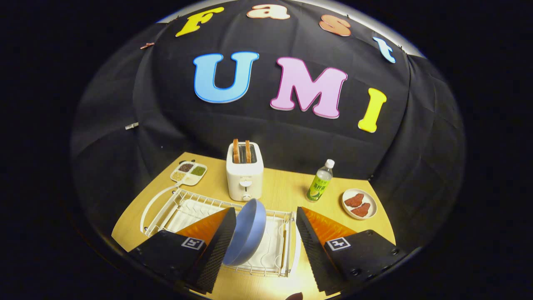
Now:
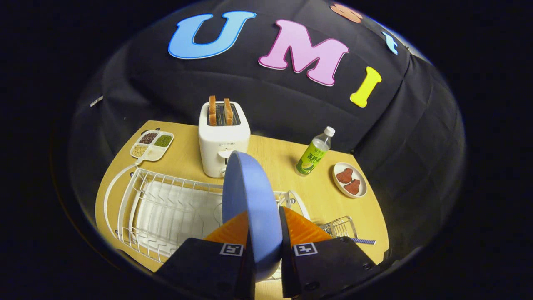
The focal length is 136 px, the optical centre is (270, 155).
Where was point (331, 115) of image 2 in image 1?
[342, 144]
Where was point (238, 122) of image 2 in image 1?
[255, 160]
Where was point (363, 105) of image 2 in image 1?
[373, 129]
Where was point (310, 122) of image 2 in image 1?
[321, 153]
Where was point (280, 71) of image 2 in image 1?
[289, 111]
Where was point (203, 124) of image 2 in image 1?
[229, 162]
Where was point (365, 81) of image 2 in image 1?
[370, 104]
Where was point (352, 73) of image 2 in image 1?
[356, 100]
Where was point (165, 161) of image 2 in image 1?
[200, 186]
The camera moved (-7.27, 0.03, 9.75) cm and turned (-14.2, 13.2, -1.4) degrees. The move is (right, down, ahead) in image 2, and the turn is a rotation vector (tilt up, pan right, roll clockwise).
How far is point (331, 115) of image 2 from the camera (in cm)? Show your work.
In image 1: (342, 144)
Lens distortion: too large to triangulate
Estimated depth: about 63.6 cm
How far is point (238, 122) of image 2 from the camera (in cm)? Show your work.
In image 1: (255, 160)
Lens distortion: too large to triangulate
Estimated depth: about 32.3 cm
